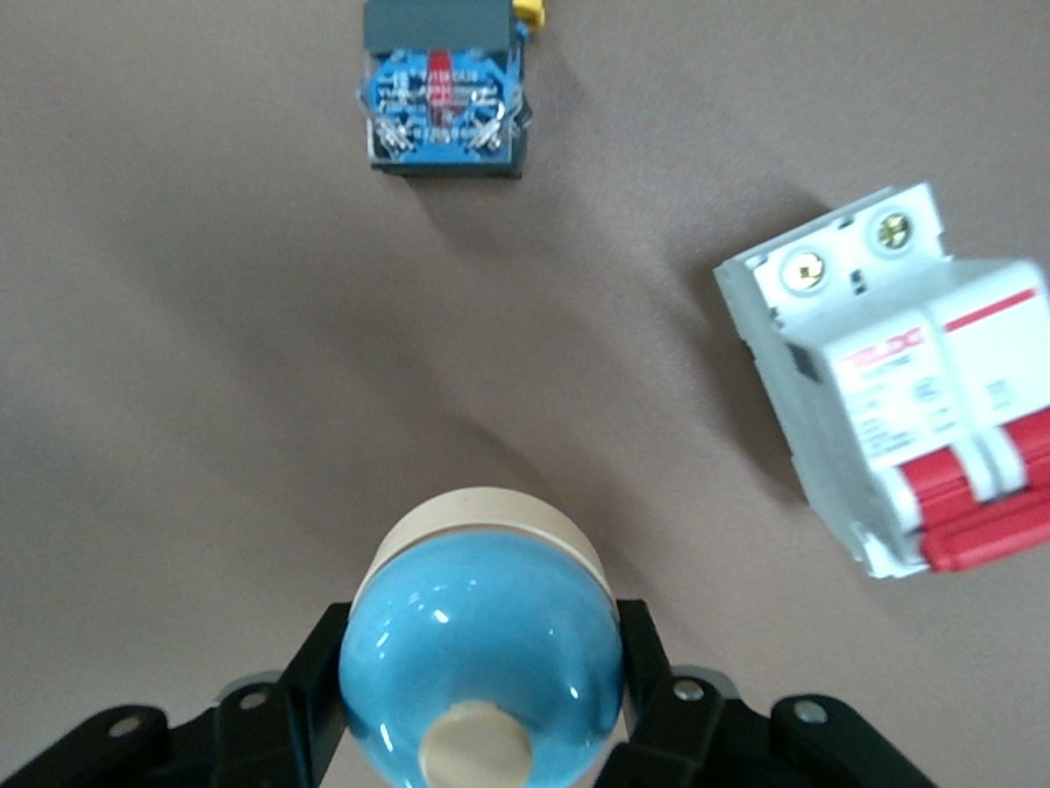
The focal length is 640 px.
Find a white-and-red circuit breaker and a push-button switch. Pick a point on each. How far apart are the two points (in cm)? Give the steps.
White-and-red circuit breaker: pixel (894, 384), depth ≈ 10.6 cm
Push-button switch: pixel (447, 100), depth ≈ 13.8 cm
Difference in the image plane ≈ 10.1 cm
Depth difference = 13.8 - 10.6 = 3.2 cm
Total distance = √(difference in the image plane² + depth difference²) = √(10.1² + 3.2²) = 10.6 cm
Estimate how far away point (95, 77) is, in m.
0.169
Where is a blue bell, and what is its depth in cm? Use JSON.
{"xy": [476, 655], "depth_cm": 11.5}
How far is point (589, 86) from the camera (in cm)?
16.0
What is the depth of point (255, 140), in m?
0.169
